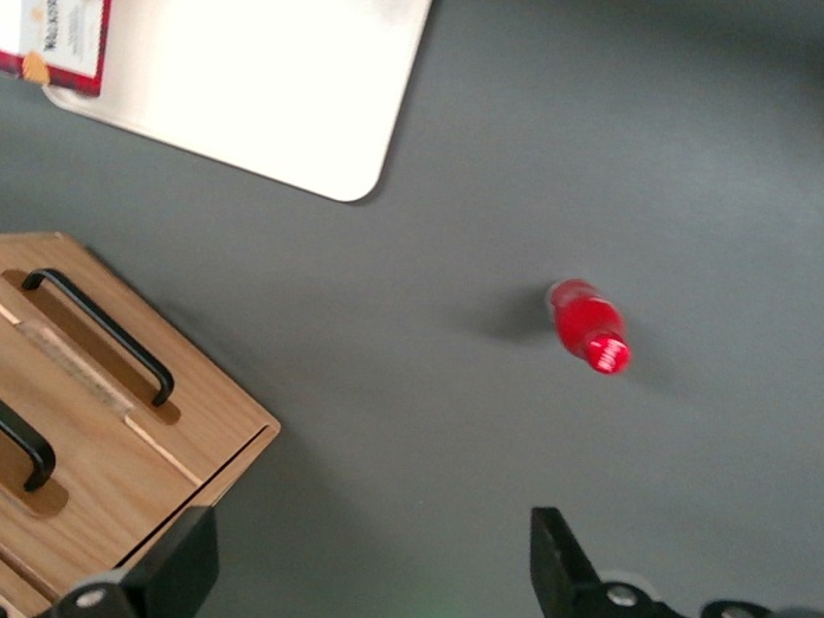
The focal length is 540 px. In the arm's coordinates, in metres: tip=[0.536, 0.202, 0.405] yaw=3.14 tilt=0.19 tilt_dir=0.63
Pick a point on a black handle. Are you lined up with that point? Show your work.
Black handle: pixel (3, 417)
Where the gripper would land: (455, 289)
Offset right in the picture ≈ -0.278 m
Offset up in the picture ≈ -0.040 m
Picture right, in the arm's axes = (cos(yaw), sin(yaw)) = (cos(3.14), sin(3.14)) = (-1.000, 0.002)
Picture up, in the arm's axes = (-sin(yaw), cos(yaw)) = (-0.002, -1.000)
Move = offset right × picture right + offset up × picture up = -0.278 × (-1.000, 0.002) + (-0.040) × (-0.002, -1.000) = (0.278, 0.039) m
New position = tip + move = (0.536, 0.202) + (0.278, 0.039) = (0.814, 0.241) m
Length of the move = √(0.278² + 0.039²) = 0.281 m
Lined up (within 0.02 m)? 0.281 ≥ 0.02, so no
